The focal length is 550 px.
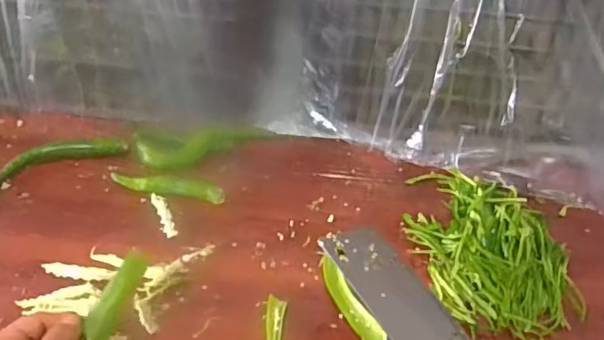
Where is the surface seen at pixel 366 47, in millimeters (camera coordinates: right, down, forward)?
(77, -144, 652)

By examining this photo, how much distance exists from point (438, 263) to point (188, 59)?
1.191 feet

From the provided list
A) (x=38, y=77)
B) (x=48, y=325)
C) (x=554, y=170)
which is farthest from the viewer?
(x=38, y=77)

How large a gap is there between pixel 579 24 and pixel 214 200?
1.424 ft

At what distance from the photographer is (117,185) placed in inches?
25.15

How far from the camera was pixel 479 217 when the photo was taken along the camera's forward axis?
1.885 feet

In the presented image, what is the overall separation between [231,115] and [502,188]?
1.109 ft

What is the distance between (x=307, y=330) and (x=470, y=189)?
261 millimetres

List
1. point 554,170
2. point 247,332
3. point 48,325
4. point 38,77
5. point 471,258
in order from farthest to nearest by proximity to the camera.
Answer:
1. point 38,77
2. point 554,170
3. point 471,258
4. point 247,332
5. point 48,325

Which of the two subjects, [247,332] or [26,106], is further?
[26,106]

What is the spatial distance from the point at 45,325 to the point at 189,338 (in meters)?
0.123

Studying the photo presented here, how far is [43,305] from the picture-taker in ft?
1.687

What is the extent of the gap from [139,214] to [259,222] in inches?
5.13

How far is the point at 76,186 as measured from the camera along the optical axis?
637 millimetres

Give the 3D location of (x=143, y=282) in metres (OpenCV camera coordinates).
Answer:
(-0.151, 0.108, 0.532)

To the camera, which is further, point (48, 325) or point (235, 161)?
point (235, 161)

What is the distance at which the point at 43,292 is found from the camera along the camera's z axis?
0.534 meters

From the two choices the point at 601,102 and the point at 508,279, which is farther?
the point at 601,102

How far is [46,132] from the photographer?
0.714 m

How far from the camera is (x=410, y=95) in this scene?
0.648m

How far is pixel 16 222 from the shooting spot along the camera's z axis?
0.596 m

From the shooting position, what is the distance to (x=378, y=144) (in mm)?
679

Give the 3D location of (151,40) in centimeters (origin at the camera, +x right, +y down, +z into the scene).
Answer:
(-17.2, -14.7, 64.8)
